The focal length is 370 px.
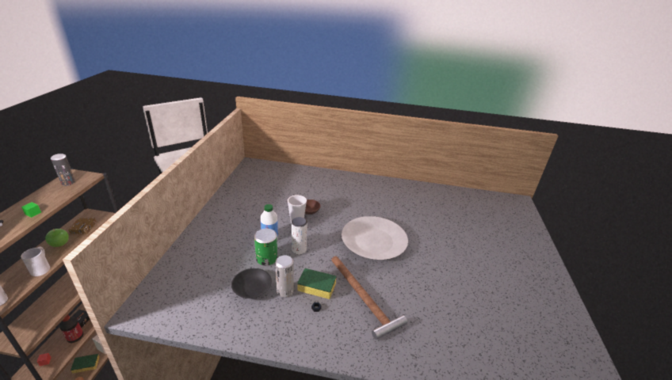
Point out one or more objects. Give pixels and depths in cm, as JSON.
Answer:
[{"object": "can", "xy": [284, 275], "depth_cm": 109.8}, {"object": "cup", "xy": [295, 209], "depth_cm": 140.5}, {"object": "sponge", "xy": [316, 283], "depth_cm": 116.0}, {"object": "bowl", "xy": [251, 283], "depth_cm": 118.9}]

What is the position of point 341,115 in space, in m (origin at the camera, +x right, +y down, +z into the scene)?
(0.027, -0.339, 1.692)

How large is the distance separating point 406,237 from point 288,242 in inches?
17.48

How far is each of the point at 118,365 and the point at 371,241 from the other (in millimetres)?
902

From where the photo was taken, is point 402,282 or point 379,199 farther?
point 379,199

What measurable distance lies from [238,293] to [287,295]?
15.1cm

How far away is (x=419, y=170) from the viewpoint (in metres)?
1.77

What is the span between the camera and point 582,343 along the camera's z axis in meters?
1.07

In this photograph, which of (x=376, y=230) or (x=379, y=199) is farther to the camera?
(x=379, y=199)

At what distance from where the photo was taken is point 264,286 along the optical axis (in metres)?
1.18

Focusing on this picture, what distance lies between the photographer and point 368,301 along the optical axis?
1.13 metres

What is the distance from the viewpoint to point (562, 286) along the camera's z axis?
1.26m

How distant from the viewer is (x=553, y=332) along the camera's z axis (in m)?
1.10

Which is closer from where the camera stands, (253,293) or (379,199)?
(253,293)

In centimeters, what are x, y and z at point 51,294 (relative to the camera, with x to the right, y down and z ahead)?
(-128.6, 47.5, 167.3)

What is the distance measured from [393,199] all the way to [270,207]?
598 millimetres

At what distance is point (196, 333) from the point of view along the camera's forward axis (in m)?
1.03

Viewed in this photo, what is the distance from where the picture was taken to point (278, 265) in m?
1.08
